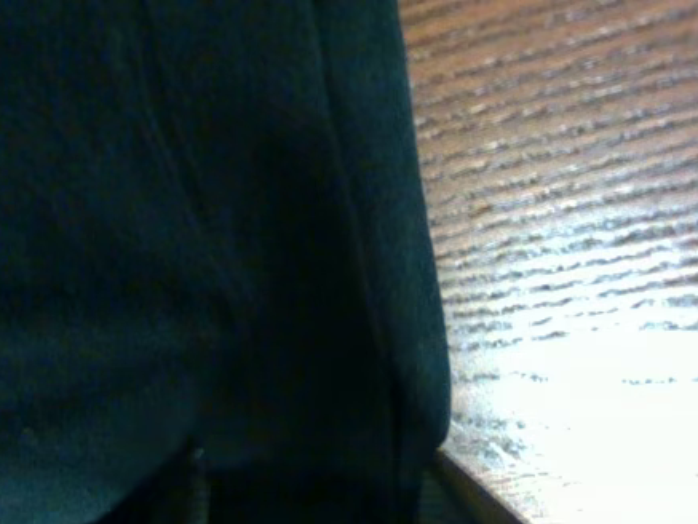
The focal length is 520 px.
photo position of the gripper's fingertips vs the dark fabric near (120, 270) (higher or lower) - Lower.
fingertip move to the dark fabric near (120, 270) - Left by 0.03 m / up by 0.04 m / forward by 0.01 m.
